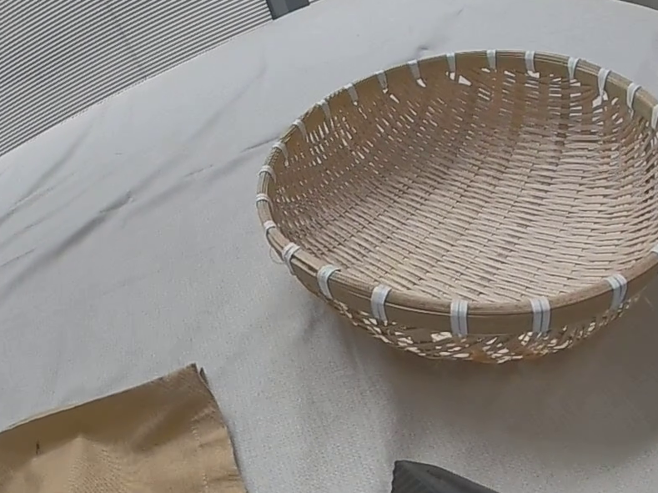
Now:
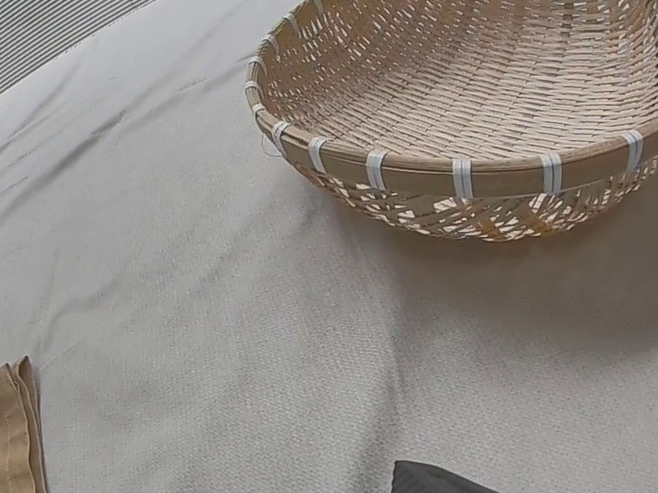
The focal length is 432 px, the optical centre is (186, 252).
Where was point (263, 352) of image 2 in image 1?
[265, 458]
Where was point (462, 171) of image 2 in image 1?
[459, 313]
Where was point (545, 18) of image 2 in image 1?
[541, 127]
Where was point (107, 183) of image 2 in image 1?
[113, 268]
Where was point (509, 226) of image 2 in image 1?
[500, 353]
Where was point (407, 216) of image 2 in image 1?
[405, 341]
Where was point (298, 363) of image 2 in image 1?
[298, 471]
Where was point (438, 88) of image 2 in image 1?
[436, 194]
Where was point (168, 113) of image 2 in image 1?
[175, 199]
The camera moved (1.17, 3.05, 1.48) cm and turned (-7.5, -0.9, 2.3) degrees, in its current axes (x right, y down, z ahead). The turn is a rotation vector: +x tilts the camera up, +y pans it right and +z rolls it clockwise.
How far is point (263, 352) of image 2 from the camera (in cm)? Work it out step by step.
In image 1: (265, 458)
Lens distortion: too large to triangulate
Estimated depth ≈ 22.6 cm
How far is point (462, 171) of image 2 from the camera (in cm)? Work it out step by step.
In image 1: (459, 313)
Lens distortion: too large to triangulate
Estimated depth ≈ 14.5 cm
